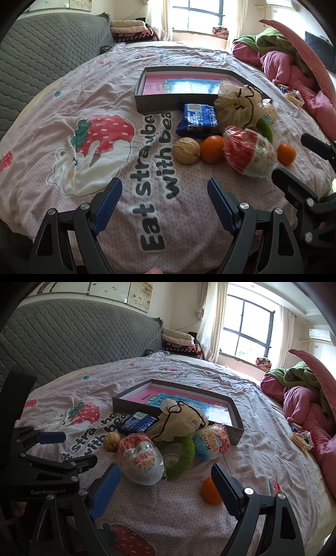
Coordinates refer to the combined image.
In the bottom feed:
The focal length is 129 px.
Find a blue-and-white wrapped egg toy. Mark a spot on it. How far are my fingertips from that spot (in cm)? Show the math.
Where the fingertips would meet: at (168, 465), depth ≈ 12.9 cm
Blue-and-white wrapped egg toy: at (210, 442), depth ≈ 18.1 cm
Ahead = object depth - fingertip depth = 18.1 - 12.9 = 5.2 cm
Right of the fingertips ≈ 6.3 cm
Down from the fingertips ≈ -1.8 cm
Straight-line distance = √(ahead² + right² + down²) = √(5.2² + 6.3² + (-1.8)²) = 8.4 cm
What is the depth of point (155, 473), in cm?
13.6
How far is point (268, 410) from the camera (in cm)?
43.0
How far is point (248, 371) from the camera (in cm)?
226.4
